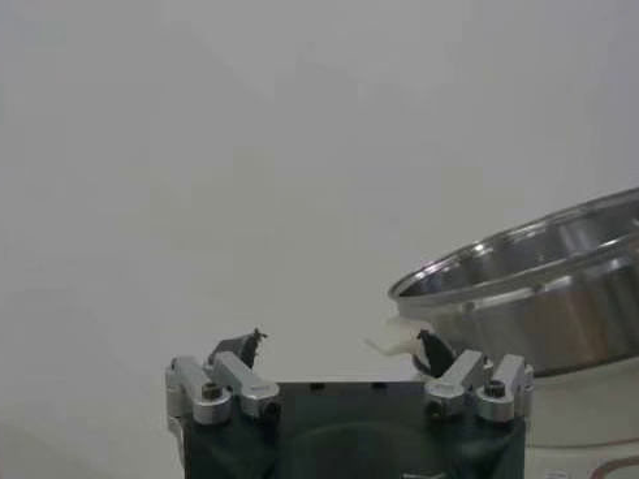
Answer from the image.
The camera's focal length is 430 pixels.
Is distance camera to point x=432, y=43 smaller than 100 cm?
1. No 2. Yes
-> 2
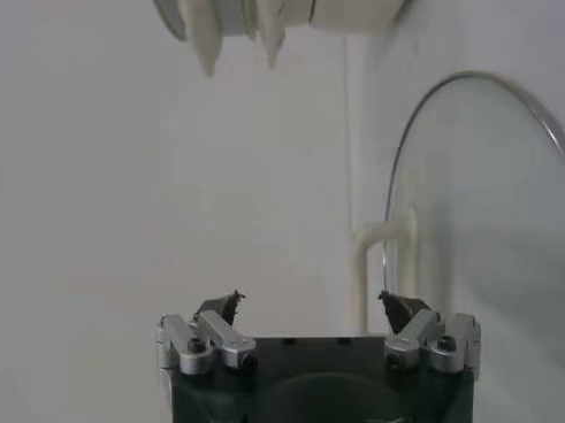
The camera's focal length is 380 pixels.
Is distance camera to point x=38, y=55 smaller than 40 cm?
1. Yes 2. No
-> 2
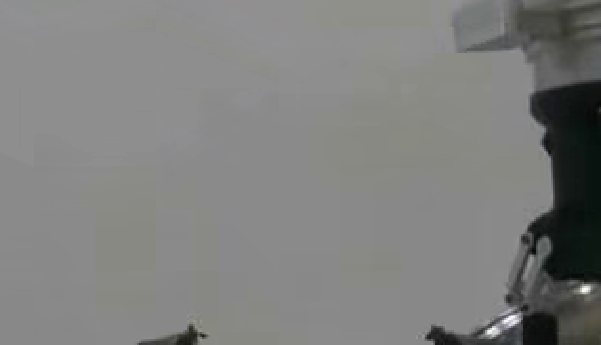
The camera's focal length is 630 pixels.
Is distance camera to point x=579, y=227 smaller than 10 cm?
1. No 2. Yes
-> 1
